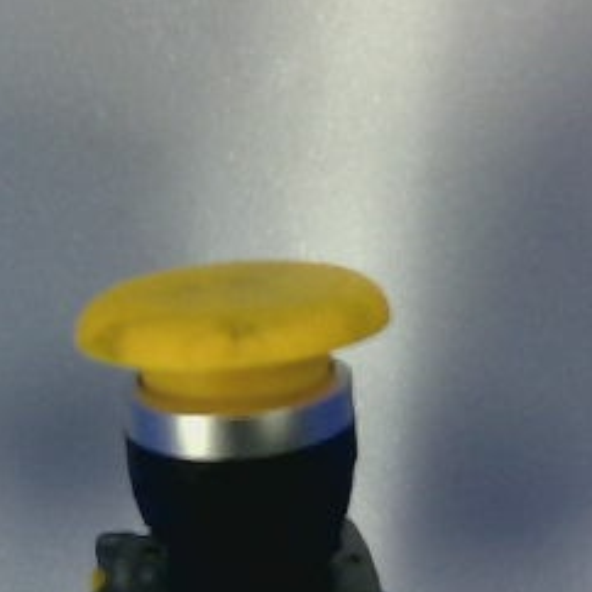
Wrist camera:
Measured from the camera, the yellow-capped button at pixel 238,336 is 14 cm away.
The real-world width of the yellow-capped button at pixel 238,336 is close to 4 cm.
